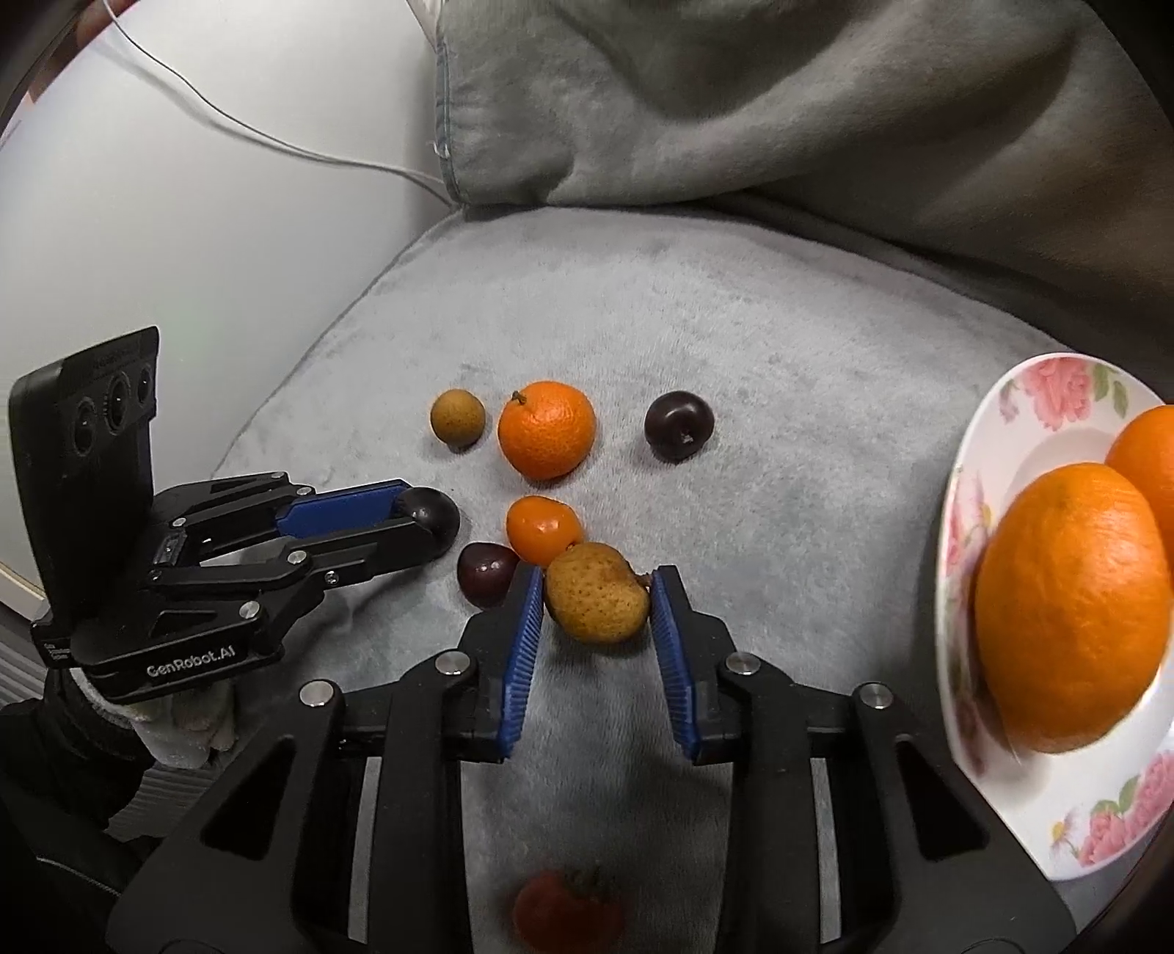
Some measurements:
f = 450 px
### With y measured downward from the top of the image, whose center has the lower y number, the tan speckled fruit @ (596,597) or the dark fruit @ (679,422)?
the dark fruit

### If the photo is trimmed a little at a time from the bottom, which of the dark fruit @ (679,422) or the tan speckled fruit @ (596,597) gets cut off first?
the tan speckled fruit

